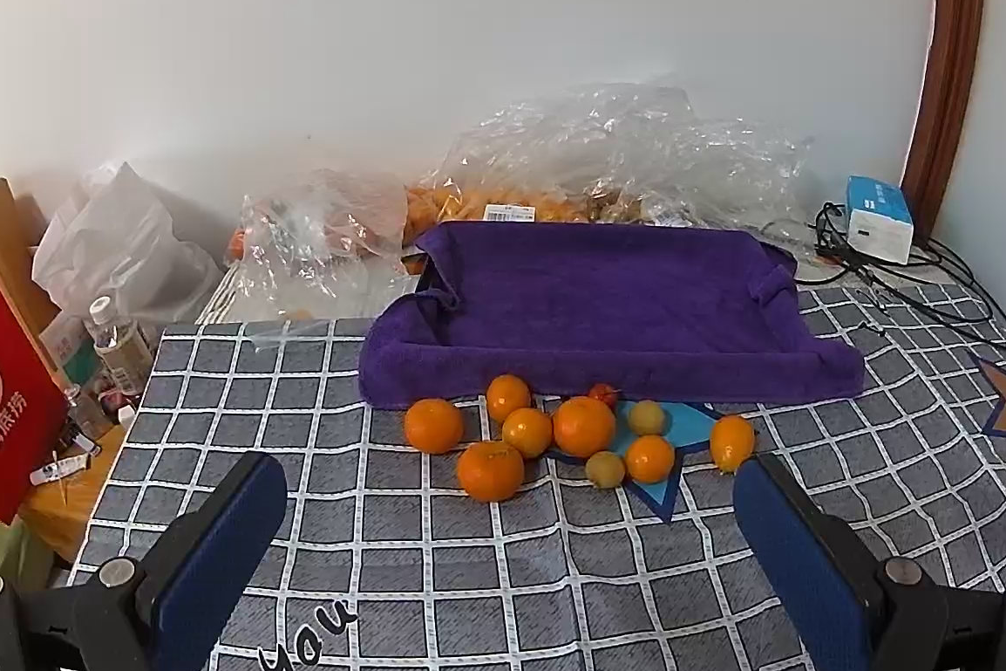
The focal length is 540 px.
Give your best guess for how wide the fruit is.

4.1 cm

If you stretched a string from the fruit near (572, 435) straight to the checked sheet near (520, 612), how long would it be?

11.9 cm

Say which is nearer to the lens: the purple tray or the fruit.

the fruit

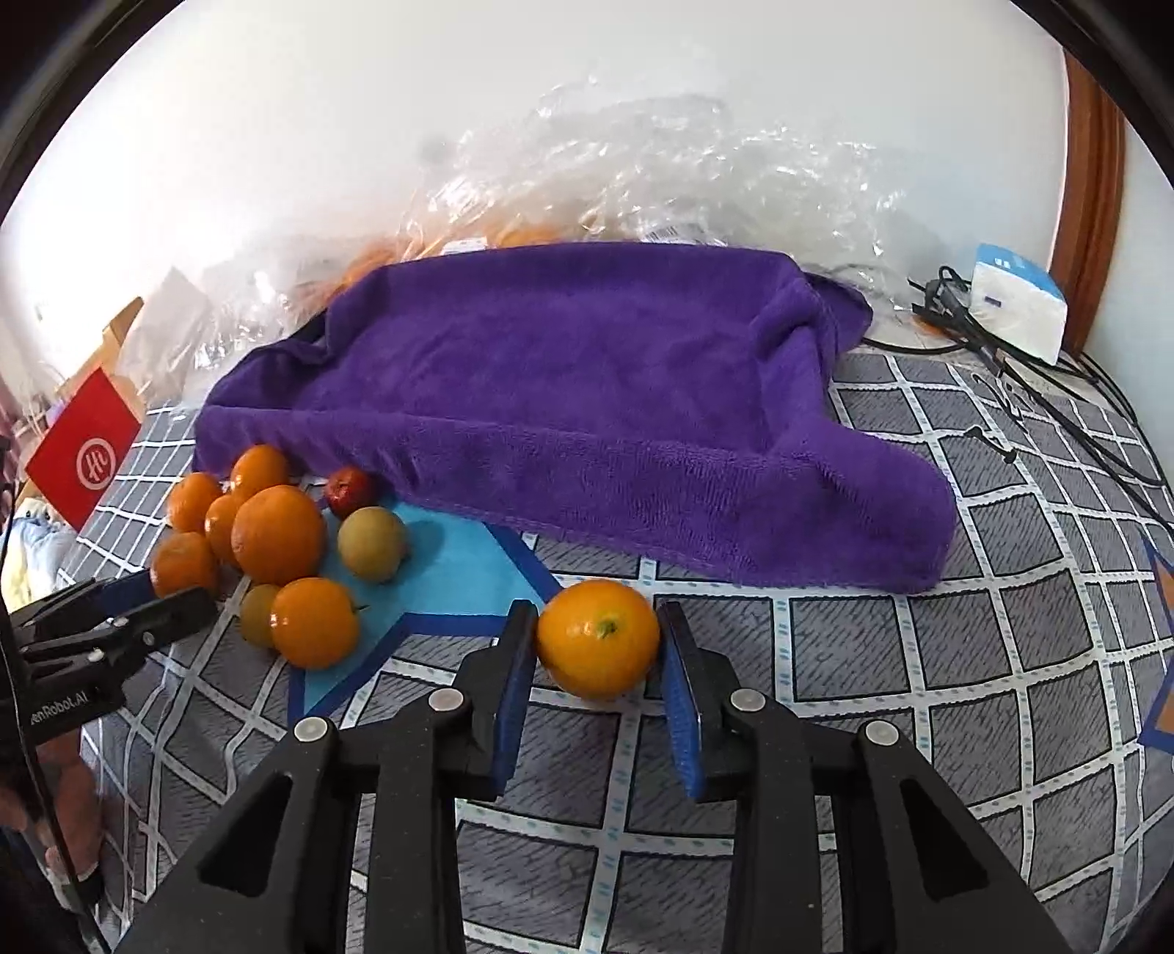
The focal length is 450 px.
Give your best guess for how wide the stray orange is.

3.0 cm

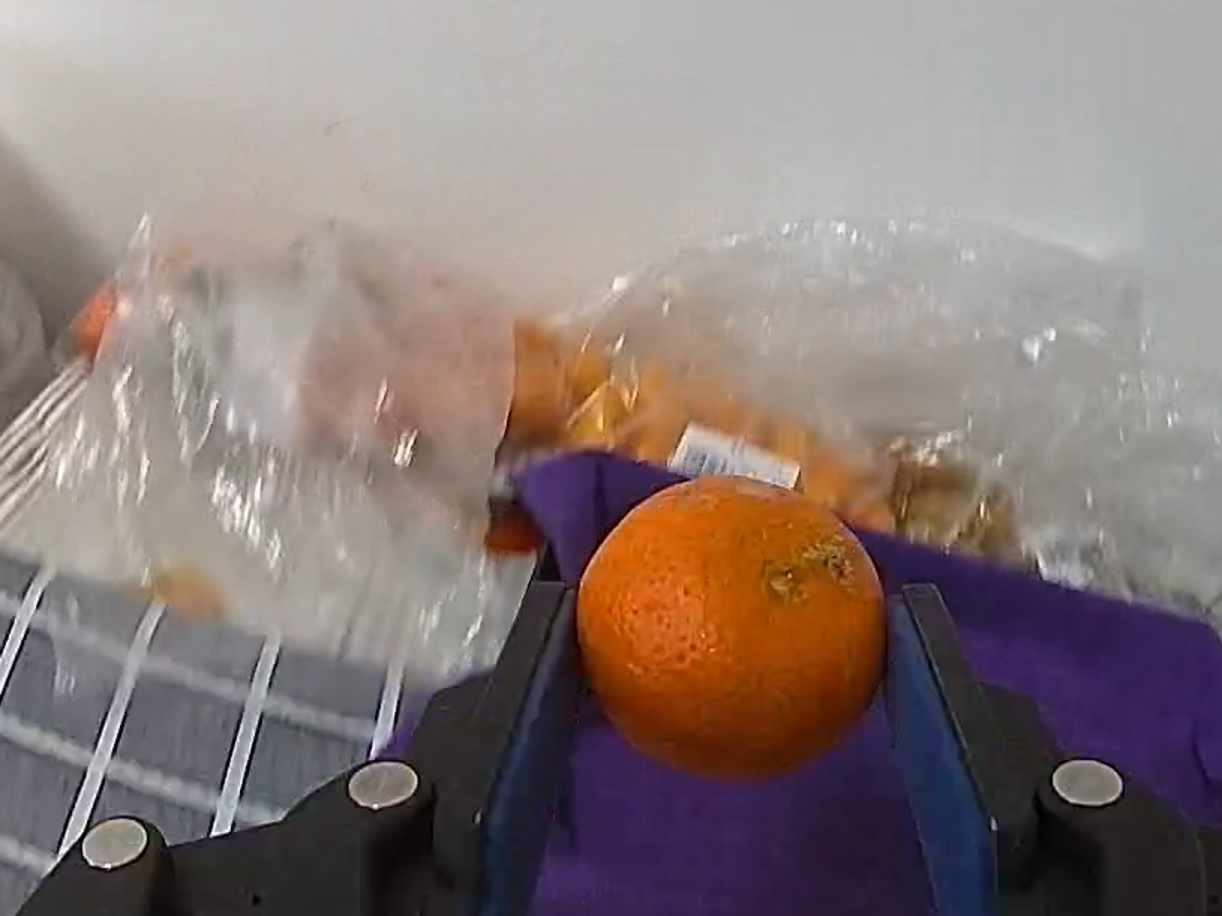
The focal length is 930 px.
Give your best guess for how wide the rough orange is.

3.8 cm

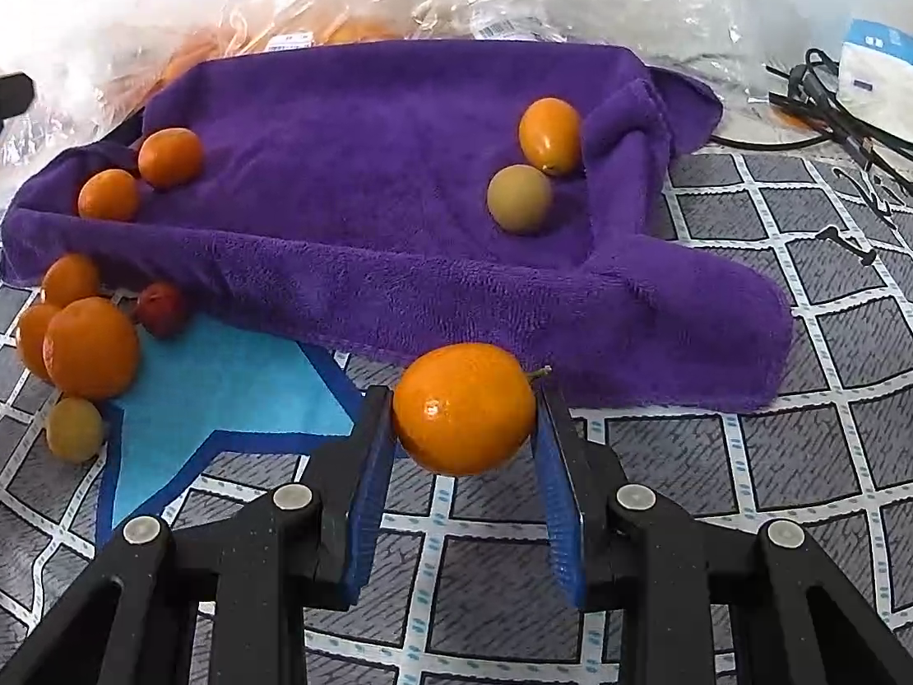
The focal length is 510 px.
Give your best guess for how wide the orange is.

3.2 cm

